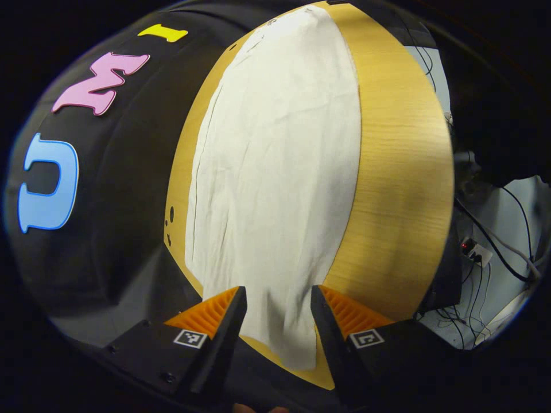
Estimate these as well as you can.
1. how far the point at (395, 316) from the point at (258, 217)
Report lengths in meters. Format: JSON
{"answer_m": 0.167}
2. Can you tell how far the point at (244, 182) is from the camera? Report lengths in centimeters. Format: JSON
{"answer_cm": 21.8}
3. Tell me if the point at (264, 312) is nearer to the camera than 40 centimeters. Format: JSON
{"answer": true}
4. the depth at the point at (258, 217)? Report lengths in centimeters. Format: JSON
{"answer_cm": 19.3}
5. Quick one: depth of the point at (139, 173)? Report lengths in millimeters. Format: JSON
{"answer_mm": 491}
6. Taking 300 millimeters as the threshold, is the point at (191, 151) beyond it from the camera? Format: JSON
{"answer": true}
